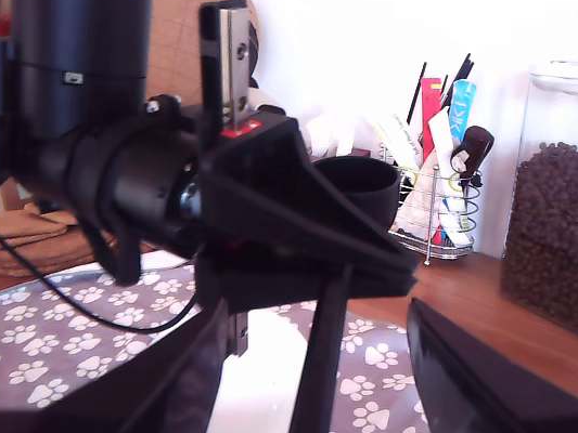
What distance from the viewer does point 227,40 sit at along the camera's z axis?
0.584 ft

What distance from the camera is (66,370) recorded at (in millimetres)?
470

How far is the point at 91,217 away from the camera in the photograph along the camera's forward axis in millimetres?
222

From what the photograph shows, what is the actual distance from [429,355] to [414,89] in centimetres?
62.3

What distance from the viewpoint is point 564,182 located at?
529mm

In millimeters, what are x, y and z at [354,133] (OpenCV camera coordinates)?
(103, -131, 770)

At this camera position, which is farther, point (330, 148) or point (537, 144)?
point (330, 148)

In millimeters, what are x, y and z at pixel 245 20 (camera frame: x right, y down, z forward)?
(-16, -74, 185)

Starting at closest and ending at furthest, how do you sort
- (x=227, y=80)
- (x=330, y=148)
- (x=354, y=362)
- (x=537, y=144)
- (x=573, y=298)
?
(x=227, y=80) → (x=354, y=362) → (x=573, y=298) → (x=537, y=144) → (x=330, y=148)

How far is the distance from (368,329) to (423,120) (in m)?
0.27

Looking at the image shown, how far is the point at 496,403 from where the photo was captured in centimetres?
8.2

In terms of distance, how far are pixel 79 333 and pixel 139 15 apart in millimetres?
396

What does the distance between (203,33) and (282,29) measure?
0.67 meters

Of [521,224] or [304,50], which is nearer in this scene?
[521,224]

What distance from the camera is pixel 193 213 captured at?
0.20 metres

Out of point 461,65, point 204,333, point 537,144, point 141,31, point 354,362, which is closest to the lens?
point 204,333

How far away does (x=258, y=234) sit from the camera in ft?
0.58

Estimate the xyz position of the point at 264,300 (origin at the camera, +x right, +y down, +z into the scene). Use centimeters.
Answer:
(-1.0, 3.3, 19.3)

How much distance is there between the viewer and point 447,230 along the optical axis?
66.5 centimetres

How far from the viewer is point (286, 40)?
80.7cm

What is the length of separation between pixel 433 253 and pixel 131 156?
53.9 centimetres

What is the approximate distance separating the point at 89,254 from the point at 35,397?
0.27m

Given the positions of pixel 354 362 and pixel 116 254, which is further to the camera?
pixel 354 362
